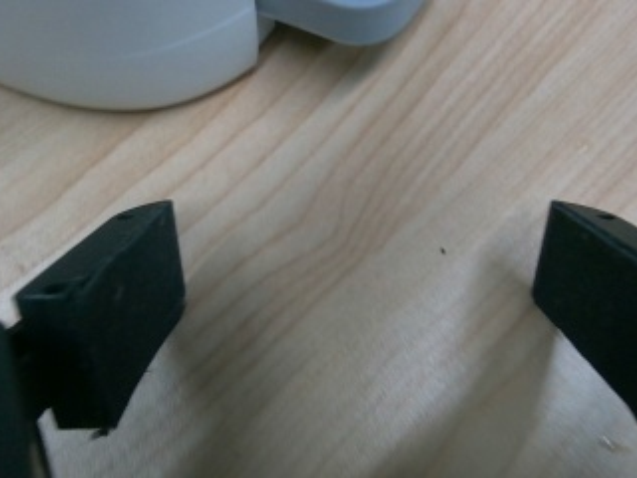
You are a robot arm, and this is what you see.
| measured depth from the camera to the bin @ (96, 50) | 0.099 m. |
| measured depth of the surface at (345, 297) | 0.100 m. |
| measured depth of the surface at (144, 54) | 0.101 m. |
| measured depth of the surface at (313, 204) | 0.110 m. |
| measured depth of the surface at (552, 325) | 0.096 m. |
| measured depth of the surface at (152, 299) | 0.079 m. |
